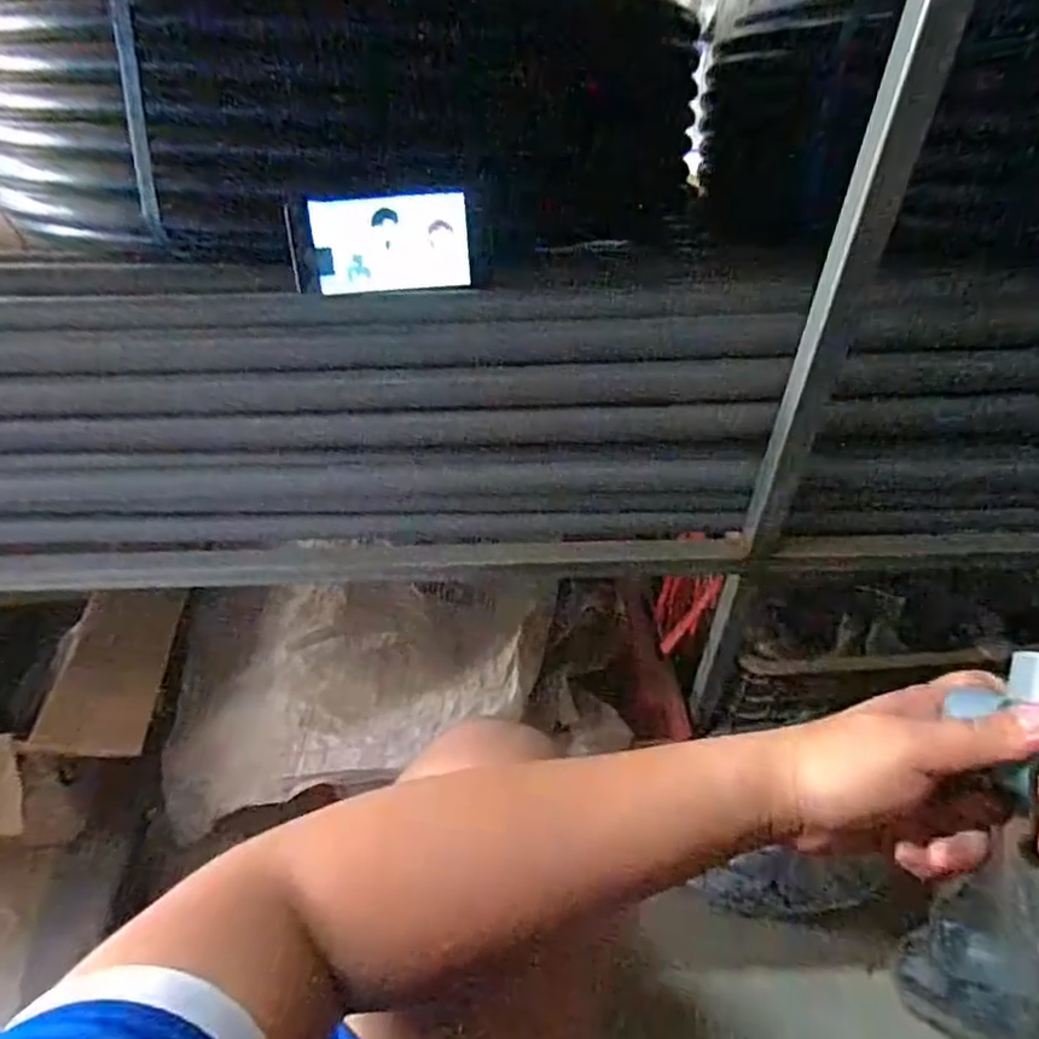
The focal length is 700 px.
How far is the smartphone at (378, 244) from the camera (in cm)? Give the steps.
Edges: (290, 249), (469, 238)
Actual span across the view: about 15.2 cm
Span in the image = sqrt((469 - 290)^2 + (249 - 238)^2) = 179 px
Depth = focal length * actual span / span in the image = 700 * 15.2 / 179 = 59.4 cm
